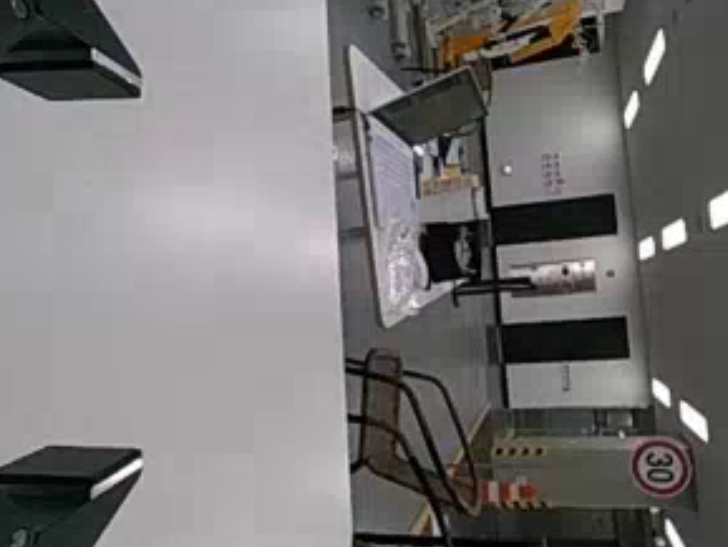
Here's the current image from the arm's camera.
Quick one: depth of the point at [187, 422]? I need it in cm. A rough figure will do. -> 40 centimetres
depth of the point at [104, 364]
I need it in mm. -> 337 millimetres
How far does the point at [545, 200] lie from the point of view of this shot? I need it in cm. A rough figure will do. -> 956 centimetres
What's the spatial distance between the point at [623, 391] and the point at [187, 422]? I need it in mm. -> 10497 millimetres
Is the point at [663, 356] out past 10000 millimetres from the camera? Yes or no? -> no
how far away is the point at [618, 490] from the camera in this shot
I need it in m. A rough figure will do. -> 7.18 metres
